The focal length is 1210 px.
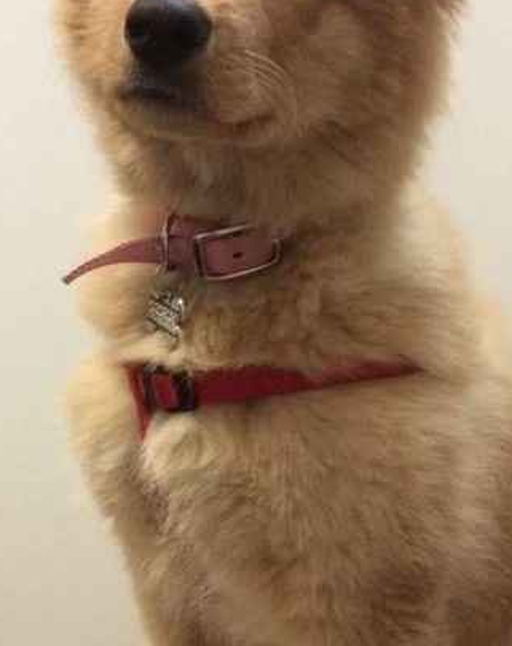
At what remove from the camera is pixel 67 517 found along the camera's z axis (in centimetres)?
282

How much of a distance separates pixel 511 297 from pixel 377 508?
5.50ft

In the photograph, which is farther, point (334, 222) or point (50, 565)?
point (50, 565)

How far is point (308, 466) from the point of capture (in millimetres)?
1026

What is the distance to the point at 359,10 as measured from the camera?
1.10 meters

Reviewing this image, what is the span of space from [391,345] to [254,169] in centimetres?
20

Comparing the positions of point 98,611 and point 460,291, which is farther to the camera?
point 98,611

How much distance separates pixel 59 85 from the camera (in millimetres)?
2701

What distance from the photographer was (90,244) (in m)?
1.29

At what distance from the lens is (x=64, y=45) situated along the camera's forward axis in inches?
47.8

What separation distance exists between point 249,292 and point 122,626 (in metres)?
2.03

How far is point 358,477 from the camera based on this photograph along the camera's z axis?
1.02m

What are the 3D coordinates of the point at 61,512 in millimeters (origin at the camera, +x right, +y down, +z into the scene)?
(-455, 444, 2808)

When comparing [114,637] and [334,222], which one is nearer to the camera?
[334,222]

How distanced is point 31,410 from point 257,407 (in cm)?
175

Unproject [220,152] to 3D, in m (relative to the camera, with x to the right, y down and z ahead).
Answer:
(-0.03, -0.15, 1.10)

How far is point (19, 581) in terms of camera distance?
109 inches

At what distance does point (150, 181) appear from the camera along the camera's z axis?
3.80ft

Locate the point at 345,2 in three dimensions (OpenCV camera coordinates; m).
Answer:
(0.08, -0.29, 1.10)

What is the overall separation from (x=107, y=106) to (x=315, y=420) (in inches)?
14.3

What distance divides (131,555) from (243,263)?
1.09 feet
